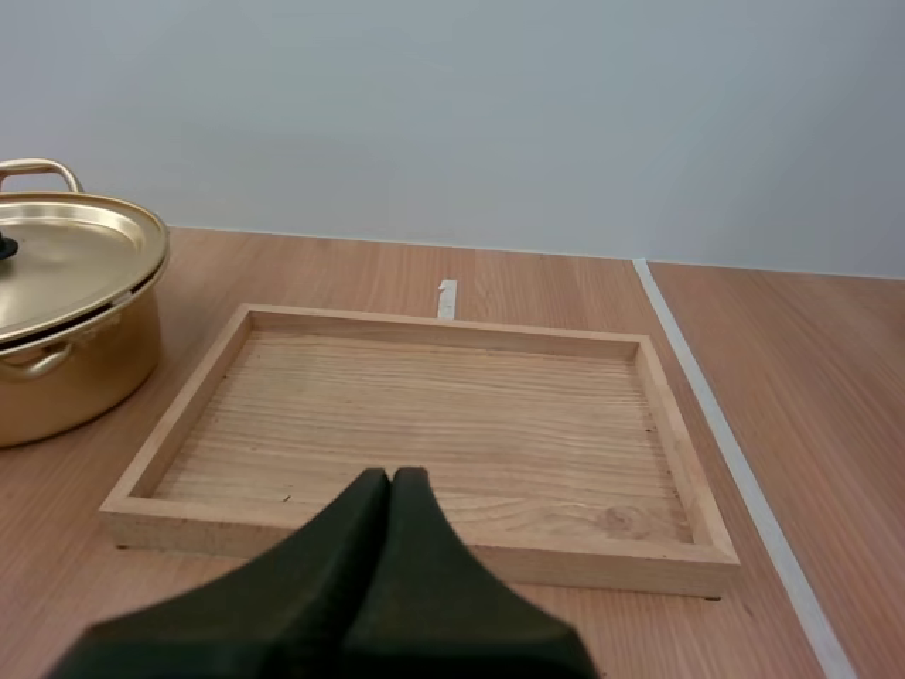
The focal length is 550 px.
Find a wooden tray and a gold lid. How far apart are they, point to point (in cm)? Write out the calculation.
Wooden tray: pixel (547, 434), depth: about 29.3 cm
Gold lid: pixel (89, 248), depth: about 29.8 cm
Gap in the image plane: about 27.0 cm
Depth gap = 29.8 - 29.3 = 0.5 cm
Total distance = sqrt(gap in the image plane^2 + depth gap^2) = sqrt(27.0^2 + 0.5^2) = 27.0 cm
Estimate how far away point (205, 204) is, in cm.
47.0
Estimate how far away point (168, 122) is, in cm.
43.0
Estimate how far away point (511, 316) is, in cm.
40.0
